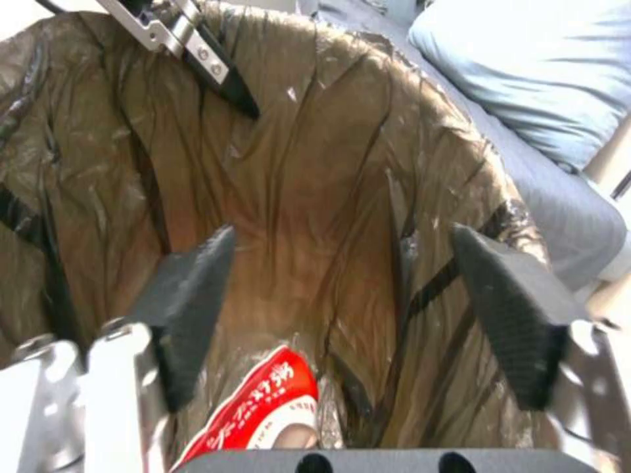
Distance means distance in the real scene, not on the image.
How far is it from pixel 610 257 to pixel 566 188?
0.17m

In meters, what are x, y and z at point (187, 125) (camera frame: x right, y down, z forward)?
(-0.092, -0.059, 0.231)

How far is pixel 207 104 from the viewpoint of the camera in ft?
0.72

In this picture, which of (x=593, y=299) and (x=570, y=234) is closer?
(x=570, y=234)

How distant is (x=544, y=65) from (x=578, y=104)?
4.48 inches

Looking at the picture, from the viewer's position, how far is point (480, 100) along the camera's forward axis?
0.91 metres

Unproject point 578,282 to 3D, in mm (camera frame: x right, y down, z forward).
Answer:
(626, 84, 750)

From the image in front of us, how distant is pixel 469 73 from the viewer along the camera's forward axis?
3.049ft

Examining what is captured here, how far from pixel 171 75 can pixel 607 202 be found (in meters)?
0.94

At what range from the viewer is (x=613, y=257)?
2.369 feet

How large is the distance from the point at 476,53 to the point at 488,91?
0.340 feet

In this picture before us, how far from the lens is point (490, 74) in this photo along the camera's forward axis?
893mm

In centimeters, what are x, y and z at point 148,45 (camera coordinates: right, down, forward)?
(-9.8, -8.5, 18.9)

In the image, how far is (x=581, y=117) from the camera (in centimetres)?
78.3

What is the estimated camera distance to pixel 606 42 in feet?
2.57

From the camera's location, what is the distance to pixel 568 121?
791 mm

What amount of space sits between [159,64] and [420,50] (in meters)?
1.07

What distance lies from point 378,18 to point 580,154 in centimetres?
75.1

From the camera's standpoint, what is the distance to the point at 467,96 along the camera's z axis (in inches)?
37.39
